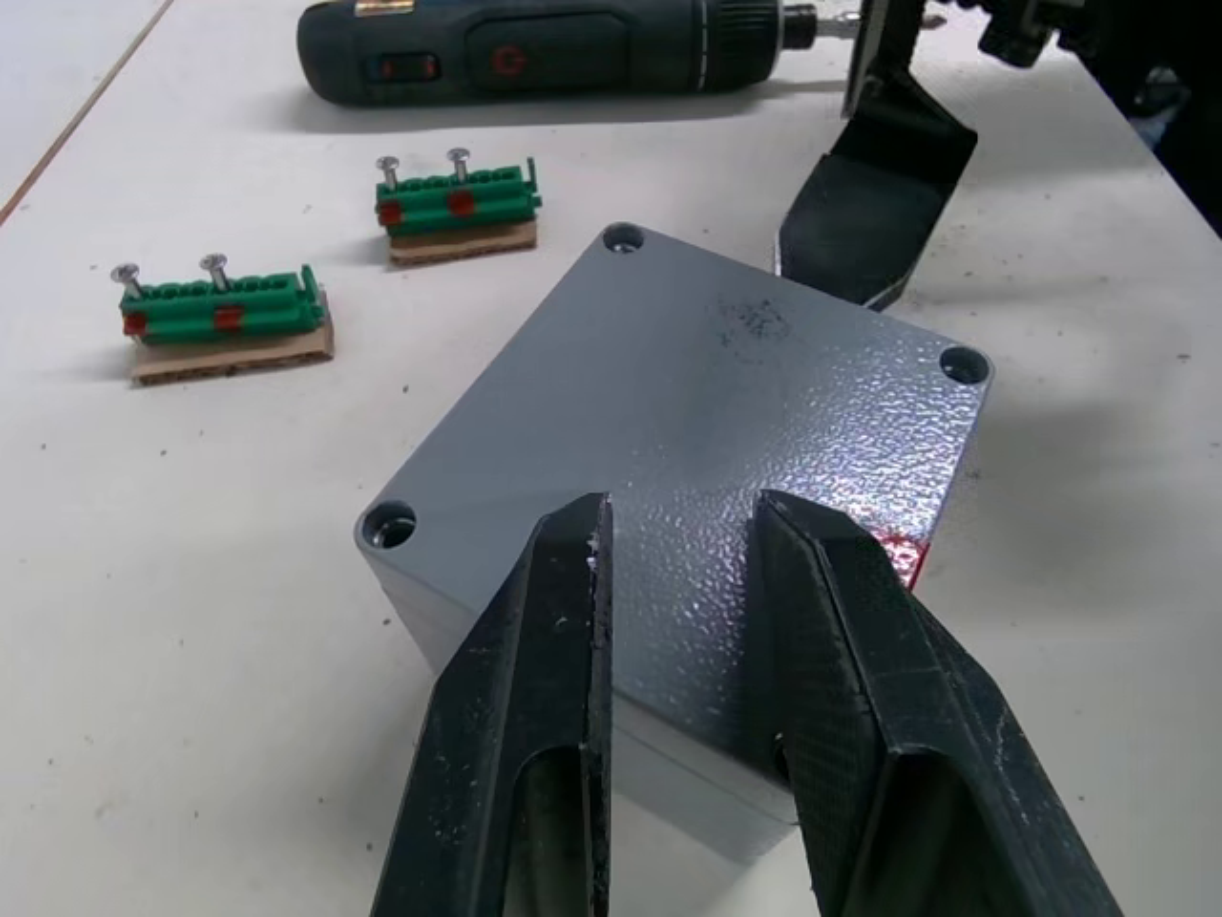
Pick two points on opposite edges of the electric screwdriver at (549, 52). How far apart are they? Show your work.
True size ≈ 16.7 cm
Endpoints: (300, 52), (778, 52)
Apparent size = 778 - 300 = 478 px
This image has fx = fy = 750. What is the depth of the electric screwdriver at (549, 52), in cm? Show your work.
Distance from the camera = focal length × true size / apparent size = 750 × 16.7 / 478 = 26.2 cm
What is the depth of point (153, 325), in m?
0.19
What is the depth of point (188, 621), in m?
0.15
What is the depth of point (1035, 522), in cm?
17.0
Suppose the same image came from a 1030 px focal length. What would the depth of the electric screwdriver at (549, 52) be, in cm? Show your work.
Distance from the camera = focal length × true size / apparent size = 1030 × 16.7 / 478 = 36.0 cm
